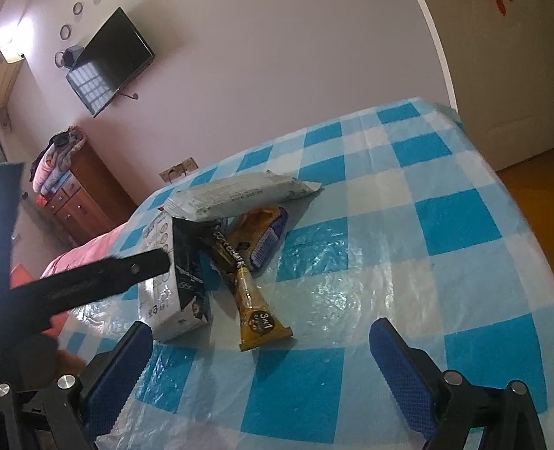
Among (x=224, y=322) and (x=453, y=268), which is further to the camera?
(x=224, y=322)

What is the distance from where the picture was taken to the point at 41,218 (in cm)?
204.2

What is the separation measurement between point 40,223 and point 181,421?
10.110 ft

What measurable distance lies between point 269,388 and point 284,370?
0.049 ft

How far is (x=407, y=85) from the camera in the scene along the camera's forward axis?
110.0 centimetres

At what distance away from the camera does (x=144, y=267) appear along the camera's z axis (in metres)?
0.16

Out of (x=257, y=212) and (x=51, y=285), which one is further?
(x=257, y=212)

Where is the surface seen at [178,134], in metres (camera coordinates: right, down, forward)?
(-0.629, -0.598, 1.594)

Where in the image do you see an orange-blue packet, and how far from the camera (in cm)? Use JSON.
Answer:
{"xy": [266, 234], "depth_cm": 23.4}

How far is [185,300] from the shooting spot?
0.619 feet

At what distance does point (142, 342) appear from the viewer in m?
0.09

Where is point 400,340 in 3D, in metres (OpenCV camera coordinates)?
(0.047, 0.042, 0.086)

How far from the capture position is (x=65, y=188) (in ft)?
5.68

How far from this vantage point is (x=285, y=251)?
228 millimetres

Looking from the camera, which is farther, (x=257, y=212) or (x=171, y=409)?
(x=257, y=212)

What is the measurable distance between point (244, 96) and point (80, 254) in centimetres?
115.0

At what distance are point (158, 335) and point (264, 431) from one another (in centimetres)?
11.3

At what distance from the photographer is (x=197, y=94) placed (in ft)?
4.54

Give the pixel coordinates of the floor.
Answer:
(546, 186)
